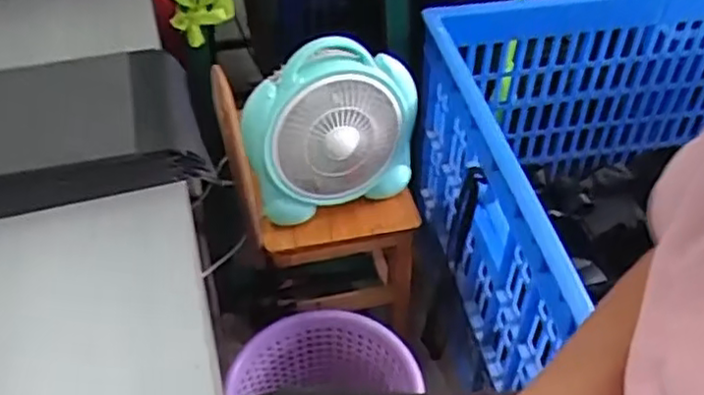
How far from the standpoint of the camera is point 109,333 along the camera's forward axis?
49.0 cm

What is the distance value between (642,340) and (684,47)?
1003 mm

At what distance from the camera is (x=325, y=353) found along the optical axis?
41.06 inches

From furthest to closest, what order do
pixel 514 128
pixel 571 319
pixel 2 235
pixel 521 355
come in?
pixel 514 128 > pixel 521 355 > pixel 571 319 > pixel 2 235

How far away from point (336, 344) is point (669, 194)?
698mm

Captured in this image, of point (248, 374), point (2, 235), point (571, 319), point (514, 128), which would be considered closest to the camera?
point (2, 235)

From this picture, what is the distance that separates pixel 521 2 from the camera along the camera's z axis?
1087 mm

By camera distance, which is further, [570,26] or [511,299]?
[570,26]

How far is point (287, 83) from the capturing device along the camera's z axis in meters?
0.86

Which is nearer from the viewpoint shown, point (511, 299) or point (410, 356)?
point (511, 299)

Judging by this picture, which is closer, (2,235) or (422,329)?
(2,235)

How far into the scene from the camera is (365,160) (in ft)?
3.08

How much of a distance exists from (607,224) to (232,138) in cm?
76.1

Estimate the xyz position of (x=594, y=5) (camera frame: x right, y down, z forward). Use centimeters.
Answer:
(38.5, -30.6, 110.6)

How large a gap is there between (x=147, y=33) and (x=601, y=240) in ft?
2.58

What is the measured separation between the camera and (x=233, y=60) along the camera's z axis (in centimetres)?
174.5

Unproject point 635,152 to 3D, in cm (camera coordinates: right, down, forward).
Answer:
(54.8, -8.6, 134.3)

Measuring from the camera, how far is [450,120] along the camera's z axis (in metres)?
1.05

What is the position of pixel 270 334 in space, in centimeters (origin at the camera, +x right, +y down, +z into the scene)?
(-12.1, 20.4, 103.4)

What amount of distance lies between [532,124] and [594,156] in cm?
17.0

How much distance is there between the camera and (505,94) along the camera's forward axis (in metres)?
1.21

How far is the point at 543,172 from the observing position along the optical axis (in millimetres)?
1318

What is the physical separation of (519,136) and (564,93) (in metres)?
0.11
